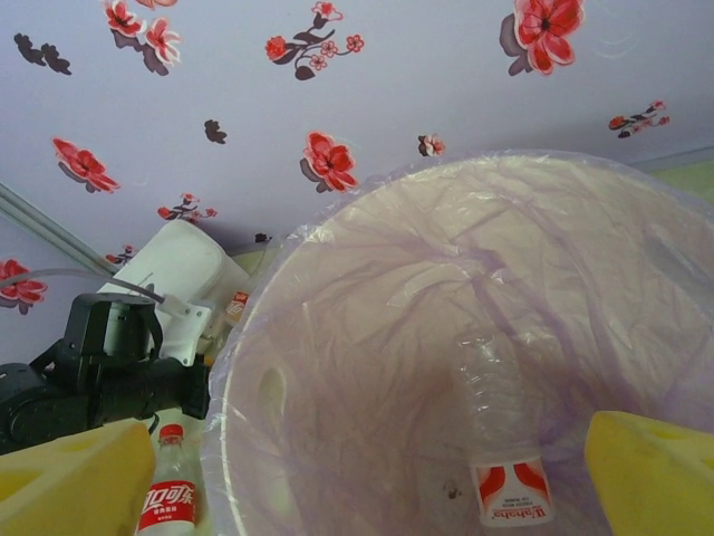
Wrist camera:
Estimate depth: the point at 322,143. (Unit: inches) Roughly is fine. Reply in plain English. The distance from the camera to the point at 322,143 is 25 in.
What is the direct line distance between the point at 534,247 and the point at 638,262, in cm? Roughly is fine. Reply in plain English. The distance from the point at 534,247 to the point at 638,262 is 7 cm.
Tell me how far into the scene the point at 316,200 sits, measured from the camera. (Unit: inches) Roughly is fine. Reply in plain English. The range from the camera to the point at 316,200 is 29 in.
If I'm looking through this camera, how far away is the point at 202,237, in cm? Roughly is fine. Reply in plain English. Seen from the camera, the point at 202,237 lies at a depth of 72 cm.
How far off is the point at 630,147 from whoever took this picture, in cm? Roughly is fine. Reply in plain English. The distance between the lens and the point at 630,147 is 58 cm.
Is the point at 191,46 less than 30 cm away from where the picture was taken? No
